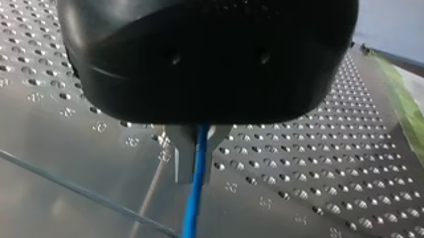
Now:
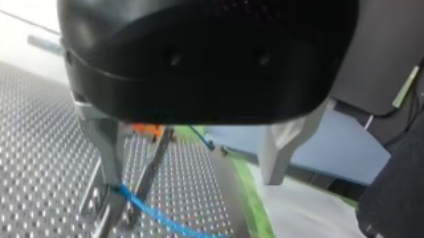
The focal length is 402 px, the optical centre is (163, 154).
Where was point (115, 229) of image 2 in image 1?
hidden
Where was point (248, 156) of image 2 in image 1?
[393, 59]
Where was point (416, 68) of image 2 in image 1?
out of view
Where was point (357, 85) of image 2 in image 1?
out of view
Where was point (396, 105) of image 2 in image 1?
out of view
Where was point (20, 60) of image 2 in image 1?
out of view
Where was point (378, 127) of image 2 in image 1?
out of view
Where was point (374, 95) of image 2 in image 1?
out of view
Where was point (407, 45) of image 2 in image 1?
out of view
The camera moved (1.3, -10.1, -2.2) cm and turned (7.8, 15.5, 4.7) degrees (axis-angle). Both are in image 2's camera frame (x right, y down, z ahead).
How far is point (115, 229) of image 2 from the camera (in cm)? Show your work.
Match in image 1: hidden, so can't triangulate
Depth ≈ 41.3 cm
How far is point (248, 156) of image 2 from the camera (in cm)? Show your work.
Match in image 1: (393, 59)
Lens distortion: small
Without the rotation = (393, 59) rotated by (-7.8, -15.5, -4.7) degrees = (257, 110)
Shift in y = 110 − 156 = -46 px
Pixels from centre = 110 − 154 = -44 px
Depth = (focal length × move down − pixels from centre × move ahead) / shift = (402 × (-10.1) − (-44) × (-2.2)) / (-46) = (-4060.2 − 96.8) / (-46) = -4157 / (-46) = 90.4 cm
